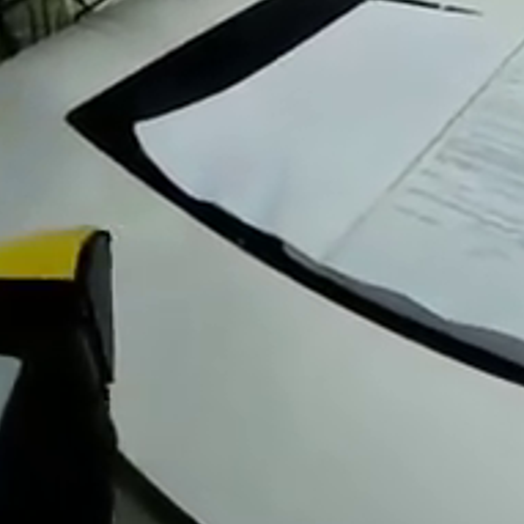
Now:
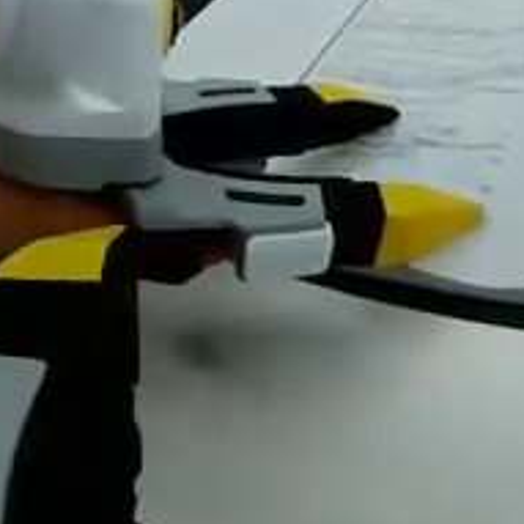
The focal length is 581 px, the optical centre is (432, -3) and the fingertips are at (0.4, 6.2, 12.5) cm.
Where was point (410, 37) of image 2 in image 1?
out of view
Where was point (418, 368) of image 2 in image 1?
[520, 435]
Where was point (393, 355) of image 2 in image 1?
[498, 420]
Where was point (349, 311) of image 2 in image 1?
[454, 373]
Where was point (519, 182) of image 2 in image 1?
out of view
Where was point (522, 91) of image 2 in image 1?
out of view
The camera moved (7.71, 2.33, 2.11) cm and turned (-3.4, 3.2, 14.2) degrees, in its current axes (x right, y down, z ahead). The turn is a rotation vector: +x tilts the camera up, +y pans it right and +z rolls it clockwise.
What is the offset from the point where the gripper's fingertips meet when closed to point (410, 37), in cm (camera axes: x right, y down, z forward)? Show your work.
Same point in image 1: out of view, so can't triangulate
Estimated depth ≈ 35.1 cm
Right of the camera = (x − centre x) × depth ÷ focal length = (410 − 432) × 35.1 ÷ 581 = -1.3 cm
Down from the camera = (y − centre y) × depth ÷ focal length = (37 − (-3)) × 35.1 ÷ 581 = 2.4 cm
Offset = (right, down, depth) − fingertips = (-1.3, 2.4, 35.1) − (0.4, 6.2, 12.5) = (-1.7, -3.8, 22.6) cm
Between the fingers? no
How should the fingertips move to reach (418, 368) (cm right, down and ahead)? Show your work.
Same point in image 1: (520, 435)
Lens distortion: too large to triangulate
Estimated depth ≈ 17.7 cm
Right of the camera ≈ -0.5 cm
Down from the camera ≈ 13.3 cm
Offset = (right, down, depth) − fingertips = (-0.5, 13.3, 17.7) − (0.4, 6.2, 12.5) = (-0.9, 7.1, 5.2) cm
Between the fingers? no
